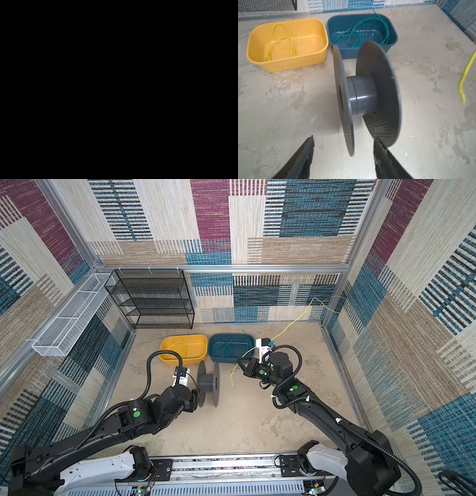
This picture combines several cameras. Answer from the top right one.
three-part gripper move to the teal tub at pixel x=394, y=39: Right by 18.8 cm, up by 6.9 cm and forward by 33.0 cm.
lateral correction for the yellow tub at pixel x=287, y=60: Left.
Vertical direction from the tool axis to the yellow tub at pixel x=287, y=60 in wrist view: Up.
